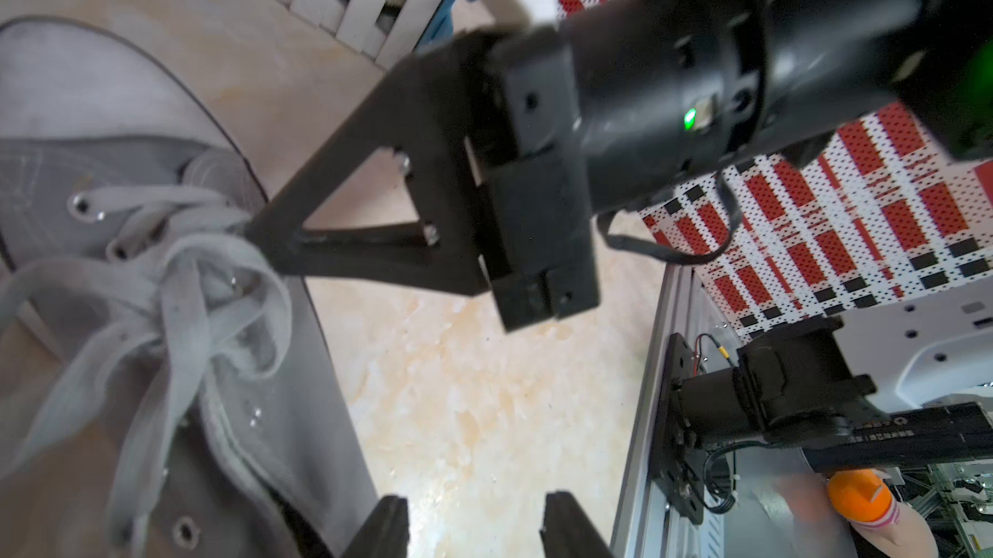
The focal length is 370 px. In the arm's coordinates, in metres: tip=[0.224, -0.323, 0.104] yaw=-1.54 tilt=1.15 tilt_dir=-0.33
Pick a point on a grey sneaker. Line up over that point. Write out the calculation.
Grey sneaker: pixel (100, 186)
Spot straight below the gripper: (340, 530)
Gap right in the picture ≈ -0.108 m
Gap up in the picture ≈ 0.080 m
Picture right, in the arm's axes = (cos(yaw), sin(yaw)) = (cos(-1.54), sin(-1.54)) = (0.031, -1.000)
Picture up, in the arm's axes = (-sin(yaw), cos(yaw)) = (1.000, 0.031)
Move = gap right · picture right + gap up · picture up = -0.108 · (0.031, -1.000) + 0.080 · (1.000, 0.031) = (0.077, 0.110) m
Target = tip + move = (0.224, -0.323) + (0.077, 0.110) = (0.301, -0.213) m
Distance to move = √(0.077² + 0.110²) = 0.134 m
Lined up before moving (within 0.02 m)? 0.134 ≥ 0.02, so no
